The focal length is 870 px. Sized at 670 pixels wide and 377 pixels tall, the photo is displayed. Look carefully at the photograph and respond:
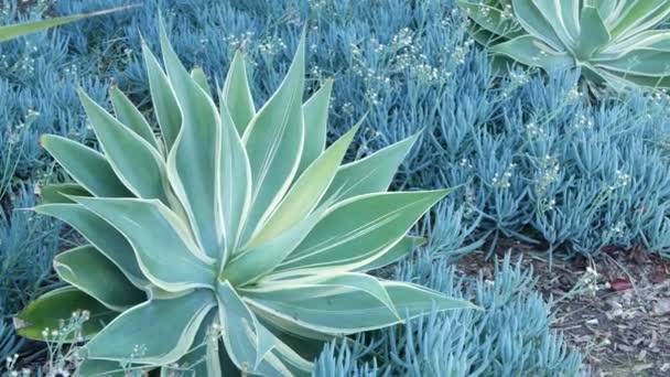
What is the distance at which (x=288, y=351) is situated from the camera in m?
1.96

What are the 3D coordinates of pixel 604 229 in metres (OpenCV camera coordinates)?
(0.84, 0.13, 2.73)

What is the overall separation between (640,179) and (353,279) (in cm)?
133

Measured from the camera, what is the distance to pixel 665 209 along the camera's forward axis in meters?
2.77

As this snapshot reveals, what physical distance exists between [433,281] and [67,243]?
3.50 ft

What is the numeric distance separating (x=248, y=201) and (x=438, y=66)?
1.55 meters

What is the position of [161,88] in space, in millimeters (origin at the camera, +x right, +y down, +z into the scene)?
(-421, -242, 2121)

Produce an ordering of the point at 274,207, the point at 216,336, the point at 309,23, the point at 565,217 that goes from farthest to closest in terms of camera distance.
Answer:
the point at 309,23
the point at 565,217
the point at 274,207
the point at 216,336

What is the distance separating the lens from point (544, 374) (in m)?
2.03

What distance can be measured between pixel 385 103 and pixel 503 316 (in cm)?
112

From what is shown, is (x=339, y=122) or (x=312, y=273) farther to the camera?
(x=339, y=122)

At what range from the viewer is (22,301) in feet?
7.24

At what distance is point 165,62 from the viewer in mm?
2033

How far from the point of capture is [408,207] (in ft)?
6.86

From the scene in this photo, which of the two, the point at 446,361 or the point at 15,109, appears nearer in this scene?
the point at 446,361

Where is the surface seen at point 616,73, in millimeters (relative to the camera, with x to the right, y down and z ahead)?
(1144, -468, 3553)

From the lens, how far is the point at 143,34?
356cm

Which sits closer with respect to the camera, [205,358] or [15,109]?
[205,358]

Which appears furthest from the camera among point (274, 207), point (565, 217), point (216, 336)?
point (565, 217)

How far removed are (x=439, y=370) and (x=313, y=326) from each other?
12.2 inches

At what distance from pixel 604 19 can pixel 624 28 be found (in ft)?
0.30

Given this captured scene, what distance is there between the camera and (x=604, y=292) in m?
2.66

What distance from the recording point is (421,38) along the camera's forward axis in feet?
11.7
